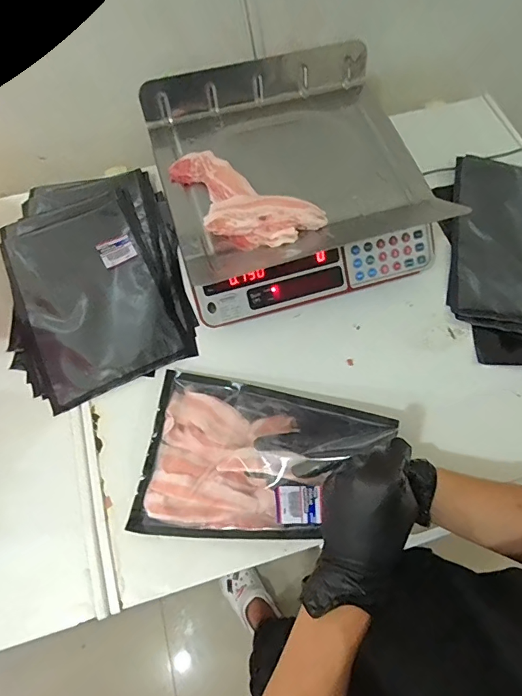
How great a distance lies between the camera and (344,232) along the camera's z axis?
58.8 cm

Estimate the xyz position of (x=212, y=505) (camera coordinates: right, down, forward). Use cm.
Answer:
(-5.7, 18.3, 50.0)

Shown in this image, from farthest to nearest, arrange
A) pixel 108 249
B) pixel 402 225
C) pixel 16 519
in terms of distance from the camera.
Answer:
pixel 108 249
pixel 402 225
pixel 16 519

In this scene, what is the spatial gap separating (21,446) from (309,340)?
0.401 m

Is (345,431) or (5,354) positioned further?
(5,354)

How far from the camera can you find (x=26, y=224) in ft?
2.246

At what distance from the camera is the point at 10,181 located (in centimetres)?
75.3

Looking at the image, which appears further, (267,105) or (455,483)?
(267,105)

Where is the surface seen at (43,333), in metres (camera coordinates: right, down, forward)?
(-0.307, -0.020, 0.605)

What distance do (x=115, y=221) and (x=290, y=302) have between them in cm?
31.8

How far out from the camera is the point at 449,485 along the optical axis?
0.460m

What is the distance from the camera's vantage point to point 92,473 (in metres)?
0.534

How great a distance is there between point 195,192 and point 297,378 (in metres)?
0.286

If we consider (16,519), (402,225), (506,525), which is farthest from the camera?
(402,225)

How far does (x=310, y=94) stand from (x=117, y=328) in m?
0.454

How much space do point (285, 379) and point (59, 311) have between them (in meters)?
0.341

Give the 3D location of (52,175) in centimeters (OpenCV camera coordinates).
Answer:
(-37.5, -31.1, 77.1)

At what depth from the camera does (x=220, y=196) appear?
566mm

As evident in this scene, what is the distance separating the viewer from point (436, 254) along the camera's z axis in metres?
0.614

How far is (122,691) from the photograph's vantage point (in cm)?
141.1

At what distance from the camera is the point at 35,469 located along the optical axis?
53.6 centimetres

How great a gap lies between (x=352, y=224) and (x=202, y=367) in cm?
28.2

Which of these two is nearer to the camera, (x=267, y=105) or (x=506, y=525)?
(x=506, y=525)
